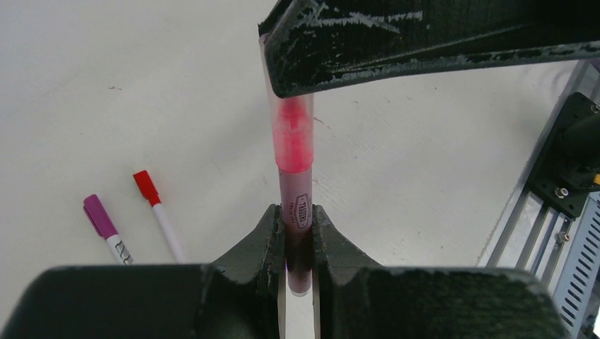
distance camera pixel <541, 153>
0.394 m
Quick one: depth of pixel <492, 232>?
0.344 m
What distance separates pixel <437, 123> from the camera?
0.380 m
At what distance from the camera does pixel <102, 111> appear?
0.301 m
How far does pixel <550, 185> sit from pixel <437, 123>?
0.159 m
Estimate how far from the lens pixel <550, 185> is.
0.376 m
